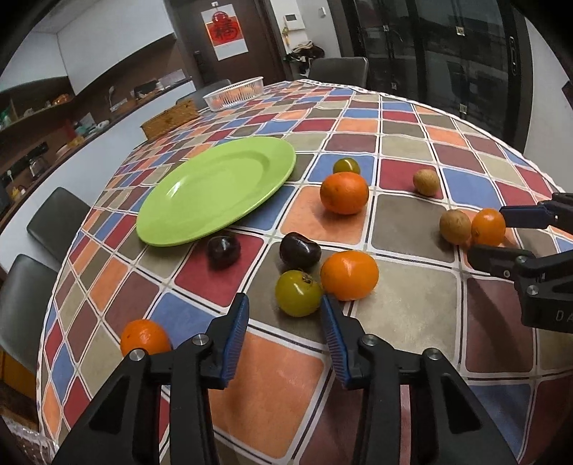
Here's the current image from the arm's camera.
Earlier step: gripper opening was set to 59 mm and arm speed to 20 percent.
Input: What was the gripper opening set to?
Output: The gripper opening was set to 59 mm.
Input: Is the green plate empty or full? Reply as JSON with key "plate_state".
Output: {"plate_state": "empty"}
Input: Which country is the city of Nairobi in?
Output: Nairobi is in Kenya.
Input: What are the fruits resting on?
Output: They are on a table with a multicoloured checked surface.
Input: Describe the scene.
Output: Several small round fruits in orange, yellow-green, brown and dark tones are scattered on a table with a colourful checked covering, next to a green plate. Black gripper fingers reach in from the bottom and right edges. Chairs, shelves and a door with a paper on it are visible in the background.
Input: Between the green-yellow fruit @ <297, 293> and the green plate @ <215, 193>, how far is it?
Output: 18.4 cm
